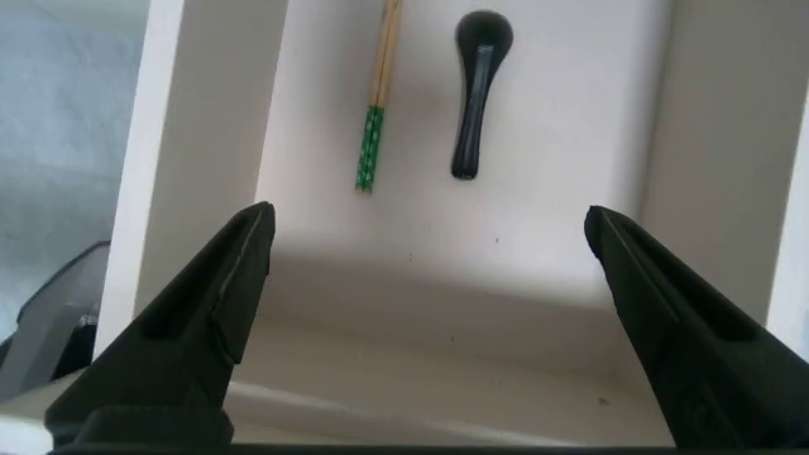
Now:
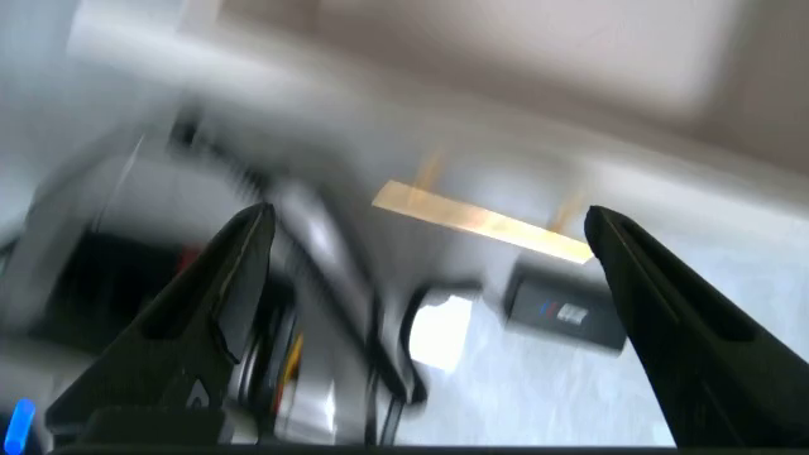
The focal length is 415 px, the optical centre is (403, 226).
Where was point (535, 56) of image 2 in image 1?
[452, 260]
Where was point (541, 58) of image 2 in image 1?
[459, 262]
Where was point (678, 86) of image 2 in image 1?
[594, 270]
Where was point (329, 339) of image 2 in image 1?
out of view
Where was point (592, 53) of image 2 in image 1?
[506, 251]
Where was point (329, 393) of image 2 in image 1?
out of view
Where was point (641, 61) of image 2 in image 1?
[554, 252]
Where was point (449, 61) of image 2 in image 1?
[371, 274]
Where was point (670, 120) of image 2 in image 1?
[593, 303]
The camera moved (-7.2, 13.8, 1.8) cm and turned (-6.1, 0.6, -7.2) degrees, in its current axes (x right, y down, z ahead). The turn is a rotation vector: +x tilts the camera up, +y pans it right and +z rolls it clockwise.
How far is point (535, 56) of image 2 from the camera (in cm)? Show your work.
In image 1: (452, 260)
Lens distortion: small
Corrected for the turn = (452, 260) rotated by (6.1, -0.6, 7.2) degrees = (446, 221)
Shift in y = 221 - 56 = 165 px
Pixels from centre = 221 - 226 = -5 px
Depth = (focal length * move down - pixels from centre * move ahead) / shift = (415 * 13.8 - (-5) * 1.8) / 165 = (5727 - (-9)) / 165 = 5736 / 165 = 34.8 cm
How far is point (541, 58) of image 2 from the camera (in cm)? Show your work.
In image 1: (459, 262)
Lens distortion: small
Corrected for the turn = (459, 262) rotated by (6.1, -0.6, 7.2) degrees = (452, 224)
Shift in y = 224 - 58 = 166 px
Pixels from centre = 224 - 226 = -2 px
Depth = (focal length * move down - pixels from centre * move ahead) / shift = (415 * 13.8 - (-2) * 1.8) / 166 = (5727 - (-3.6)) / 166 = 5730.6 / 166 = 34.5 cm
